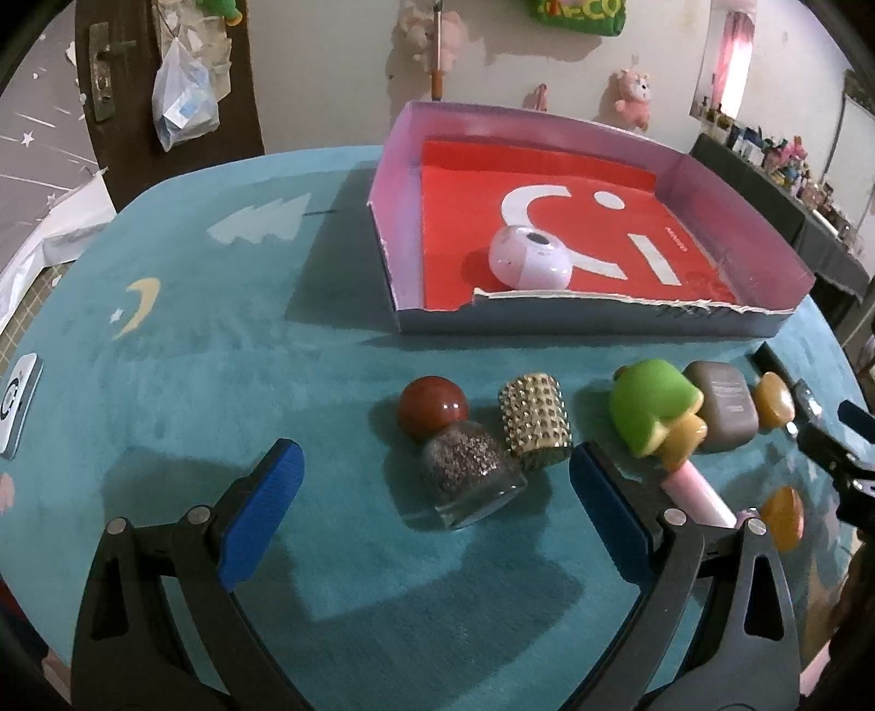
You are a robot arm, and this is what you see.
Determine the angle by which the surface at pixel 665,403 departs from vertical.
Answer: 64 deg
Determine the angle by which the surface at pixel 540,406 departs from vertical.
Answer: 78 deg
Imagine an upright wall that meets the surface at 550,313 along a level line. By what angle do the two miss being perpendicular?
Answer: 71 deg
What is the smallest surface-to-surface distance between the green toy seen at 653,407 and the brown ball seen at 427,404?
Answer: 6 centimeters
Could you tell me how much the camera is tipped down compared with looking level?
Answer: 53 deg
